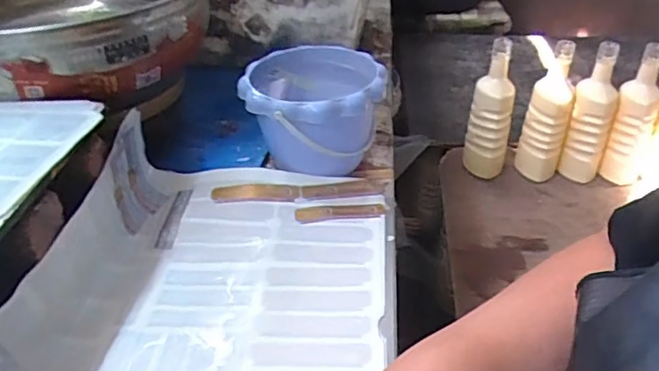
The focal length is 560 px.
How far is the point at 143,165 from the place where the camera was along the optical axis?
1.956 ft

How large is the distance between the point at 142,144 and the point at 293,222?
0.599ft

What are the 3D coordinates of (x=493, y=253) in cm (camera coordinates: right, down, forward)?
(26.7, 11.1, 91.7)

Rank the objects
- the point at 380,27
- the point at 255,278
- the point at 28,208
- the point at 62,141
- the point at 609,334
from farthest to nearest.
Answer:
the point at 380,27 → the point at 255,278 → the point at 62,141 → the point at 28,208 → the point at 609,334

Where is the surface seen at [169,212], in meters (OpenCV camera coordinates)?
(-0.165, 0.028, 0.580)

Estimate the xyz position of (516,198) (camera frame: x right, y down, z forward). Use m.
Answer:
(0.350, 0.024, 1.056)

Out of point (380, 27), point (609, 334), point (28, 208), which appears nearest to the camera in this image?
point (609, 334)

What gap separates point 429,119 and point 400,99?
0.088 meters

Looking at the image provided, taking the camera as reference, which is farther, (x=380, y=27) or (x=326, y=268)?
(x=380, y=27)

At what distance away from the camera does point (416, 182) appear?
131.2 centimetres

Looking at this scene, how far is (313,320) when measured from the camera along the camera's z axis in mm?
469

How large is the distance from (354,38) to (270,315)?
1.601 feet

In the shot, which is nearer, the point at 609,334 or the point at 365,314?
the point at 609,334

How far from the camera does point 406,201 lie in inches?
52.62

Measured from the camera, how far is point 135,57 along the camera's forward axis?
53.3 cm

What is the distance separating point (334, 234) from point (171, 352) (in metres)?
0.187

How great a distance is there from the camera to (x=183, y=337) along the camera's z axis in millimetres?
462

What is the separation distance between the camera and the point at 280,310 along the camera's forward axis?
479mm

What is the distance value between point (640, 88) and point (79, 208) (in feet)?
3.208

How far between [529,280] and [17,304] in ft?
1.184

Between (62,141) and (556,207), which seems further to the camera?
(556,207)

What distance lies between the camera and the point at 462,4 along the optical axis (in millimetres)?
2108

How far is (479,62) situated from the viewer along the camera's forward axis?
169.0 centimetres
